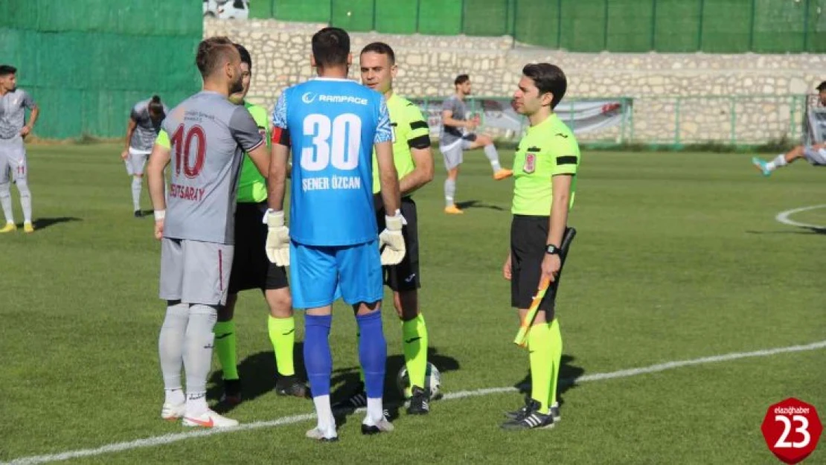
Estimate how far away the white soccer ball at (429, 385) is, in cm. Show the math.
Endpoints: (396, 381), (441, 381)
True size ≈ 28.0 cm
Size in the image = 441 - 396 = 45 px
Focal length ≈ 2690 px
Distance from the camera = focal length · true size / size in the image = 2690 · 28.0 / 45 = 1673.8 cm
